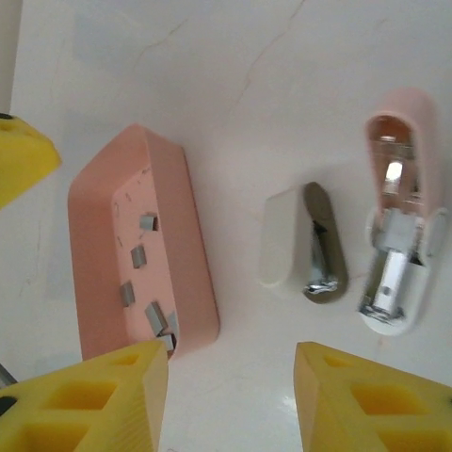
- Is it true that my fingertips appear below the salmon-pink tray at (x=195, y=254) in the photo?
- Yes.
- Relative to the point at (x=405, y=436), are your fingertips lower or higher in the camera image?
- The fingertips are higher in the camera image.
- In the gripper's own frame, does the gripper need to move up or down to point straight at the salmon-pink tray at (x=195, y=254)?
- Move the gripper down.
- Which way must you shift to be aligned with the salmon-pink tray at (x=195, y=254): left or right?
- Going by the photo, left.
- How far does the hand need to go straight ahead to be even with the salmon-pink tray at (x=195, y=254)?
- About 16.1cm.
